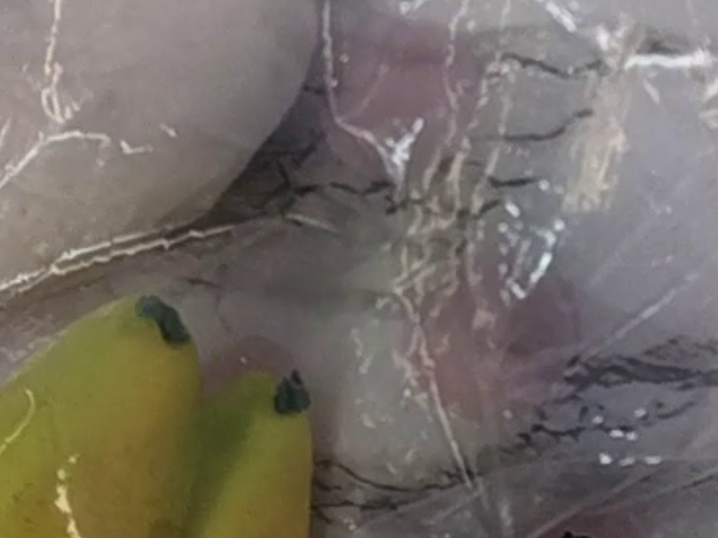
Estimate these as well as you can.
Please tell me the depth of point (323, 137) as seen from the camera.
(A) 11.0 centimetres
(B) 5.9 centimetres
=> (A)
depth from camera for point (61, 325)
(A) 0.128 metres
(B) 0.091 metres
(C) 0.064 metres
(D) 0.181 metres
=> (A)
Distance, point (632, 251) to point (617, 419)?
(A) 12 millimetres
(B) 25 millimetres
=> (B)
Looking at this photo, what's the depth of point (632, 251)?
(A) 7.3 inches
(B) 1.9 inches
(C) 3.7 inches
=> (C)
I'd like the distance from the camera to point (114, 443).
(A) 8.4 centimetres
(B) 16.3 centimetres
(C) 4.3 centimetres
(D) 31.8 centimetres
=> (A)
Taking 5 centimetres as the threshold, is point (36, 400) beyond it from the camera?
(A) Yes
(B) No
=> (A)
